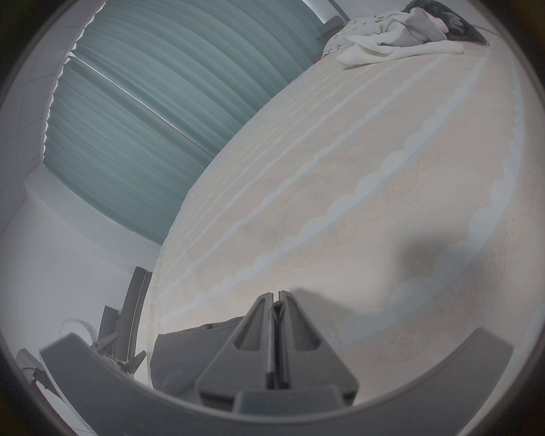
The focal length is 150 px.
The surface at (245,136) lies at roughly 59.5 centimeters from the camera.
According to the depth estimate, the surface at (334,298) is 7.8 centimeters from the camera.
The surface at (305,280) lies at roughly 9.8 centimeters from the camera.
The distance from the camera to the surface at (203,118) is 108.9 centimeters.
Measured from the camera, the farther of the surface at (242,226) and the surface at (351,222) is the surface at (242,226).
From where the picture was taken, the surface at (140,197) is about 137.6 centimeters away.
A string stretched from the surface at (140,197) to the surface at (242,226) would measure 195.8 centimeters.
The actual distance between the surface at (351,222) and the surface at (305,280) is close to 5.2 centimeters.
